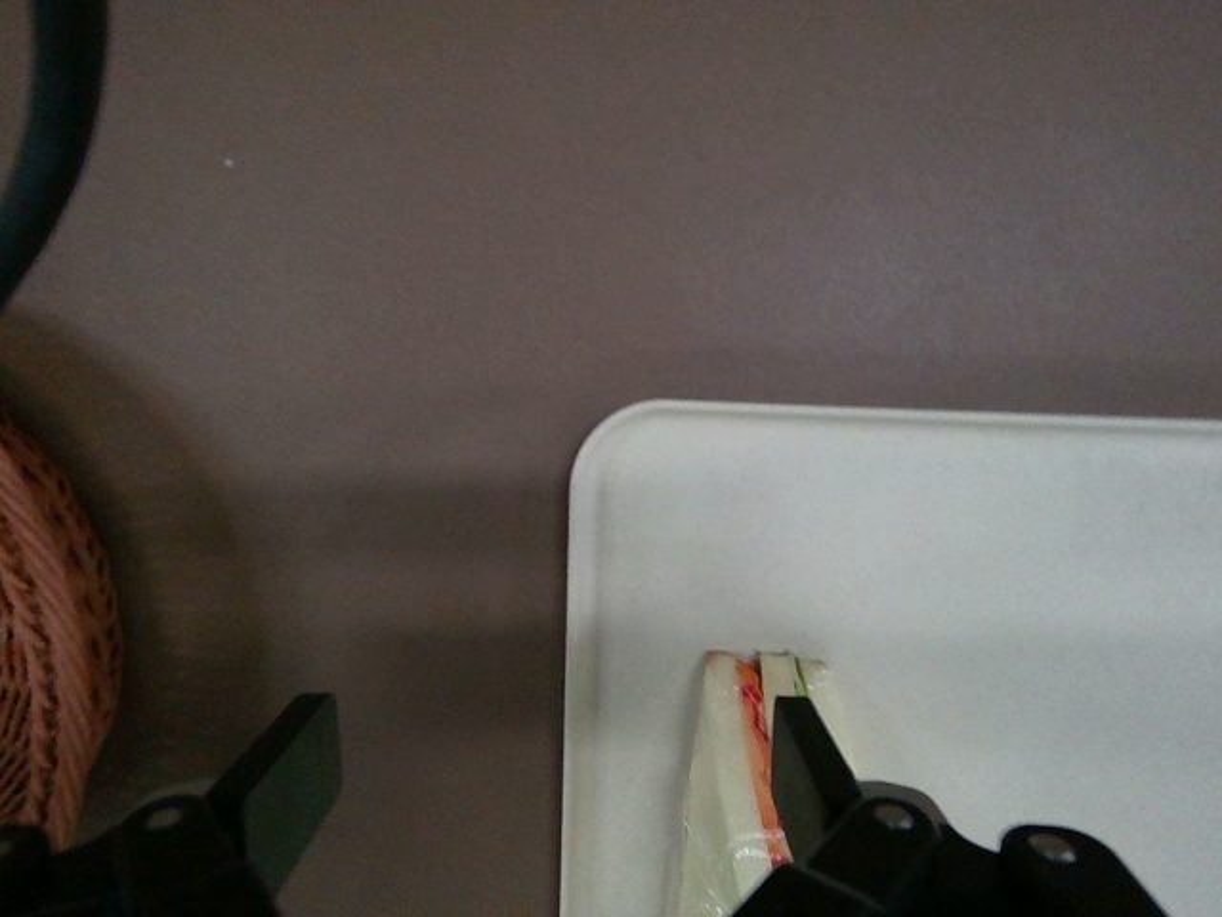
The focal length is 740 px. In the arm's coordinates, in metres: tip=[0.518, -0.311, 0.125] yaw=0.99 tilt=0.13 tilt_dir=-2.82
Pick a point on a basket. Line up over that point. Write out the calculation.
Basket: pixel (48, 629)
Going straight down, the gripper lands at: (614, 576)
Offset right in the image ≈ -0.185 m
Offset up in the image ≈ -0.006 m
Image right, in the arm's axes = (cos(yaw), sin(yaw)) = (cos(0.99), sin(0.99)) = (0.549, 0.836)
Image up, in the arm's axes = (-sin(yaw), cos(yaw)) = (-0.836, 0.549)
Move = offset right × image right + offset up × image up = -0.185 × (0.549, 0.836) + (-0.006) × (-0.836, 0.549) = (-0.097, -0.158) m
Target = tip + move = (0.518, -0.311) + (-0.097, -0.158) = (0.421, -0.469) m
Length of the move = √((-0.097)² + (-0.158)²) = 0.185 m
Lined up already (within 0.02 m)? 0.185 ≥ 0.02, so no
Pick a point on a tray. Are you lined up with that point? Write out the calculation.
Tray: pixel (957, 556)
Going straight down, the gripper lands at: (614, 576)
Offset right in the image ≈ 0.127 m
Offset up in the image ≈ 0.008 m
Image right, in the arm's axes = (cos(yaw), sin(yaw)) = (cos(0.99), sin(0.99)) = (0.549, 0.836)
Image up, in the arm's axes = (-sin(yaw), cos(yaw)) = (-0.836, 0.549)
Move = offset right × image right + offset up × image up = 0.127 × (0.549, 0.836) + 0.008 × (-0.836, 0.549) = (0.063, 0.111) m
Target = tip + move = (0.518, -0.311) + (0.063, 0.111) = (0.581, -0.200) m
Length of the move = √(0.063² + 0.111²) = 0.128 m
Lined up (within 0.02 m)? 0.128 ≥ 0.02, so no
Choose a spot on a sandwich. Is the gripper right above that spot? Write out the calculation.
Sandwich: pixel (737, 784)
Going straight down, the gripper lands at: (614, 576)
Offset right in the image ≈ 0.044 m
Offset up in the image ≈ -0.065 m
Image right, in the arm's axes = (cos(yaw), sin(yaw)) = (cos(0.99), sin(0.99)) = (0.549, 0.836)
Image up, in the arm's axes = (-sin(yaw), cos(yaw)) = (-0.836, 0.549)
Move = offset right × image right + offset up × image up = 0.044 × (0.549, 0.836) + (-0.065) × (-0.836, 0.549) = (0.078, 0.001) m
Target = tip + move = (0.518, -0.311) + (0.078, 0.001) = (0.596, -0.310) m
Length of the move = √(0.078² + 0.001²) = 0.078 m
Lined up (within 0.02 m)? 0.078 ≥ 0.02, so no
